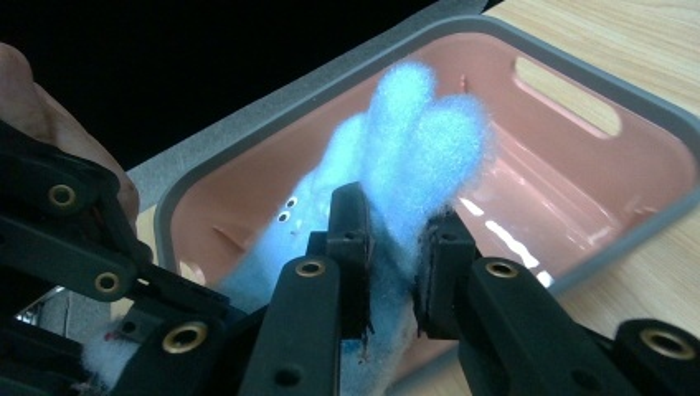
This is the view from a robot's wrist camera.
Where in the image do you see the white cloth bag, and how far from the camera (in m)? I don't see a white cloth bag.
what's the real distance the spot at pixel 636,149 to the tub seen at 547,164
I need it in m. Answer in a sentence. The tub seen at 547,164 lies at a distance from the spot at pixel 636,149 of about 0.072 m.
